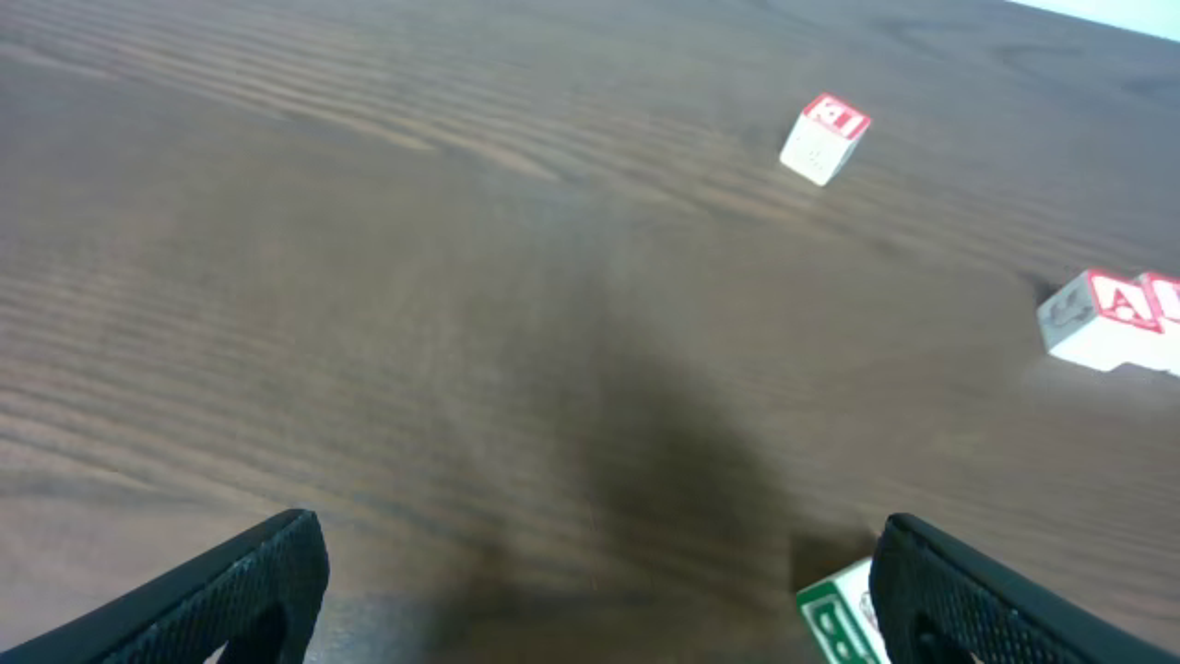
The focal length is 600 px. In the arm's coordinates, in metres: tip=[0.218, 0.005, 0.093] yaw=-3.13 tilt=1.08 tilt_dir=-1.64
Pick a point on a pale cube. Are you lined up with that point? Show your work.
Pale cube: at (834, 602)
Going straight down, the gripper lands at: (535, 644)
Offset right in the picture ~ 0.085 m
Offset up in the picture ~ 0.010 m
Picture right, in the arm's axes = (cos(yaw), sin(yaw)) = (cos(-3.13), sin(-3.13)) = (-1.000, -0.012)
Picture up, in the arm's axes = (-sin(yaw), cos(yaw)) = (0.012, -1.000)
Move = offset right * picture right + offset up * picture up = 0.085 * (-1.000, -0.012) + 0.010 * (0.012, -1.000) = (-0.085, -0.011) m
Target = tip + move = (0.218, 0.005) + (-0.085, -0.011) = (0.133, -0.006) m
Length of the move = sqrt((-0.085)**2 + (-0.011)**2) = 0.086 m
Lined up (within 0.02 m)? 0.086 >= 0.02, so no
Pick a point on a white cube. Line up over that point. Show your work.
White cube: at (830, 126)
Going straight down, the gripper lands at: (535, 644)
Offset right in the picture ~ 0.132 m
Offset up in the picture ~ 0.235 m
Picture right, in the arm's axes = (cos(yaw), sin(yaw)) = (cos(-3.13), sin(-3.13)) = (-1.000, -0.012)
Picture up, in the arm's axes = (-sin(yaw), cos(yaw)) = (0.012, -1.000)
Move = offset right * picture right + offset up * picture up = 0.132 * (-1.000, -0.012) + 0.235 * (0.012, -1.000) = (-0.129, -0.237) m
Target = tip + move = (0.218, 0.005) + (-0.129, -0.237) = (0.089, -0.232) m
Length of the move = sqrt((-0.129)**2 + (-0.237)**2) = 0.270 m
Lined up before the move (within 0.02 m)? 0.270 >= 0.02, so no
